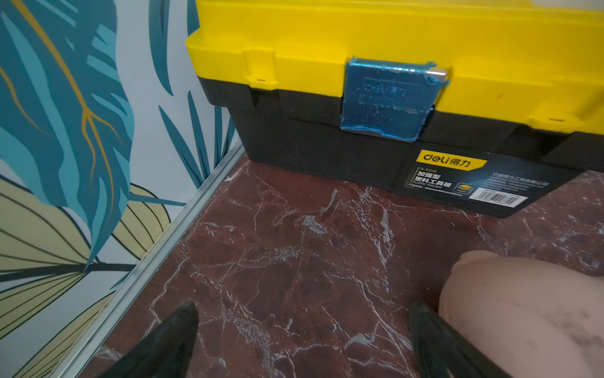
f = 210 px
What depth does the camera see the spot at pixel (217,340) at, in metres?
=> Around 0.198 m.
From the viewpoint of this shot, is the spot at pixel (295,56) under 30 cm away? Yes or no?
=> Yes
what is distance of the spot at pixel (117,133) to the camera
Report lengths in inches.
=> Maybe 8.9 in.
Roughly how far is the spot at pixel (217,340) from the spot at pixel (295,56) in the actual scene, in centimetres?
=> Straight line: 24.1 cm.
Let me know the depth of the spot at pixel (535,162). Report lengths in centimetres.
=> 17.2 cm.
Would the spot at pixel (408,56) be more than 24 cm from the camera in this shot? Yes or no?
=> No
